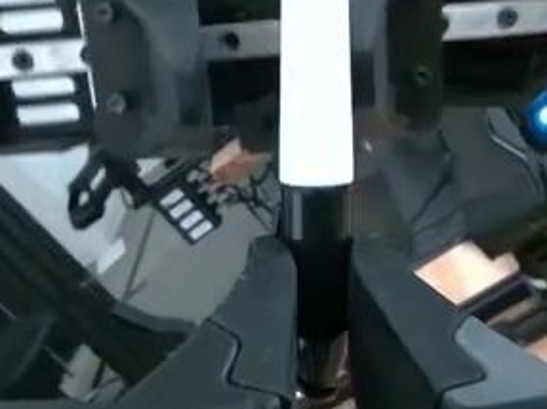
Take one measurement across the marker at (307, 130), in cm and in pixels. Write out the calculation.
Physical size ≈ 1.2 cm
Edge pixels: (279, 130), (351, 130)
Size in pixels = 351 - 279 = 72 px
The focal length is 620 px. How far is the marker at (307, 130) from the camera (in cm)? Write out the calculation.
Depth = focal length * physical size / size in pixels = 620 * 1.2 / 72 = 10.3 cm
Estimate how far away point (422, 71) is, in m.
0.166
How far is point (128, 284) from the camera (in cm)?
361.2
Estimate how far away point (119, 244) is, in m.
4.067
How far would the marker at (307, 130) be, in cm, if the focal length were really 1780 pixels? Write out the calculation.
Depth = focal length * physical size / size in pixels = 1780 * 1.2 / 72 = 29.7 cm
